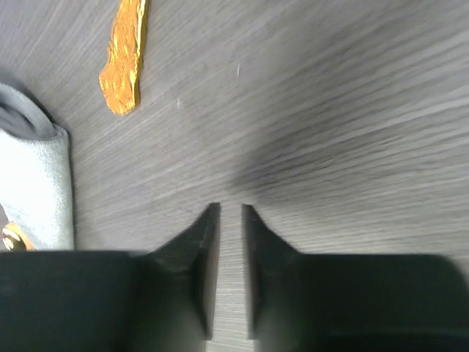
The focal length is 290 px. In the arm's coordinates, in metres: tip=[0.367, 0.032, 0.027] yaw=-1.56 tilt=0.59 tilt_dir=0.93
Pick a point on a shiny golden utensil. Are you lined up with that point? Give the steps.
Shiny golden utensil: pixel (119, 75)
Going straight down, the gripper lands at: (240, 198)
Gap right in the image ≈ -0.071 m
Gap up in the image ≈ 0.060 m
Image right, in the arm's axes = (cos(yaw), sin(yaw)) = (cos(-1.56), sin(-1.56)) = (0.011, -1.000)
Image up, in the arm's axes = (-sin(yaw), cos(yaw)) = (1.000, 0.011)
Move = gap right · image right + gap up · image up = -0.071 · (0.011, -1.000) + 0.060 · (1.000, 0.011) = (0.059, 0.072) m
New position = tip + move = (0.367, 0.032) + (0.059, 0.072) = (0.426, 0.104) m
Distance to move = √(0.059² + 0.072²) = 0.093 m
Lined up (within 0.02 m)? 0.093 ≥ 0.02, so no
